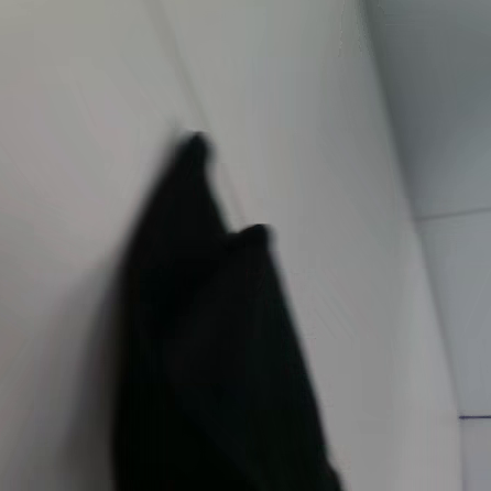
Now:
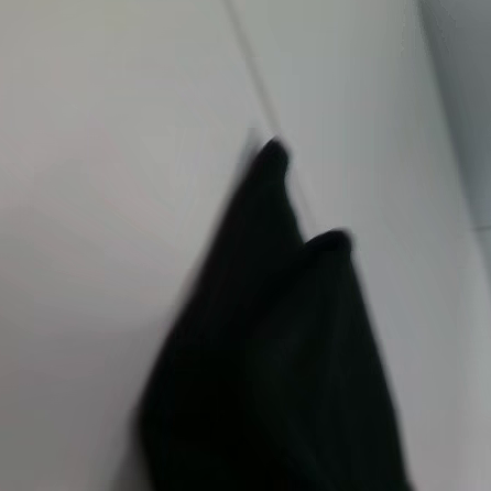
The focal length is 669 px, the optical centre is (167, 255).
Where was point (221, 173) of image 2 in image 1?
[139, 167]
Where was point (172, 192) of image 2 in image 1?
[82, 186]
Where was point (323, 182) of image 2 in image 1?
[251, 175]
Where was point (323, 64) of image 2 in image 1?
[254, 58]
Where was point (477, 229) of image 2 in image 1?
[416, 221]
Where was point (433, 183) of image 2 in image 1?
[371, 176]
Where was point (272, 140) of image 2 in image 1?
[195, 135]
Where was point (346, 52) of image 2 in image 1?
[280, 46]
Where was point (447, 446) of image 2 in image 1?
[378, 433]
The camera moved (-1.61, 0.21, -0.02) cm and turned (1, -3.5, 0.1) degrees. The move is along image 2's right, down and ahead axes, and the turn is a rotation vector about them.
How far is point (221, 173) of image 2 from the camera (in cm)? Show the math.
Match in image 1: (139, 167)
Lens distortion: small
With the camera's turn undone = (139, 167) rotated by (-1, 3.5, -0.1) degrees = (180, 179)
Shift in x = 180 - 221 = -41 px
Pixels from centre = 180 - 167 = 13 px
Depth = (focal length · move right - pixels from centre · move ahead) / shift = (669 · (-1.61) - 13 · (-0.02)) / (-41) = (-1077.09 - (-0.26)) / (-41) = -1076.83 / (-41) = 26.3 cm
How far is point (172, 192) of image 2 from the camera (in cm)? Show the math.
Match in image 1: (82, 186)
Lens distortion: small
With the camera's turn undone = (82, 186) rotated by (-1, 3.5, -0.1) degrees = (123, 198)
Shift in x = 123 - 172 = -49 px
Pixels from centre = 123 - 167 = -44 px
Depth = (focal length · move right - pixels from centre · move ahead) / shift = (669 · (-1.61) - (-44) · (-0.02)) / (-49) = (-1077.09 - 0.88) / (-49) = -1077.97 / (-49) = 22.0 cm
